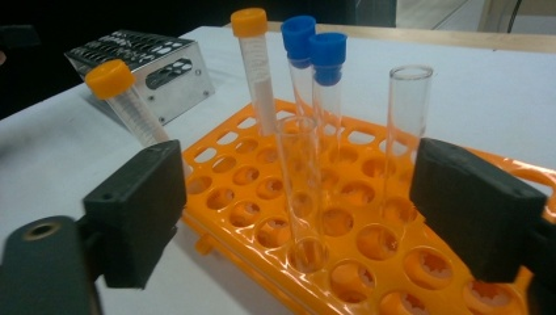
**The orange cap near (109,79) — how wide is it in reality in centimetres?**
2

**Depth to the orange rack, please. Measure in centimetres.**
12

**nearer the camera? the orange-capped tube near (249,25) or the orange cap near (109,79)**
orange cap

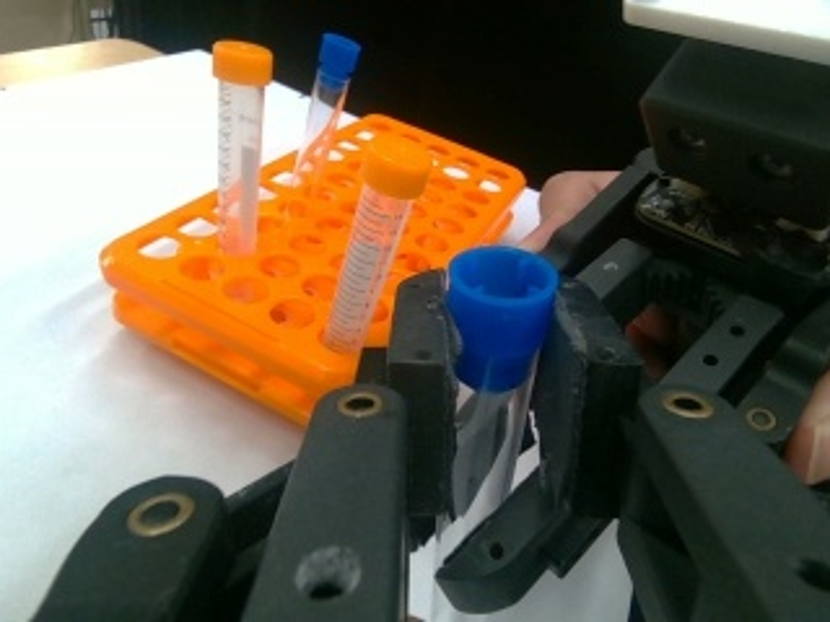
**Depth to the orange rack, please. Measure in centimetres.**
22

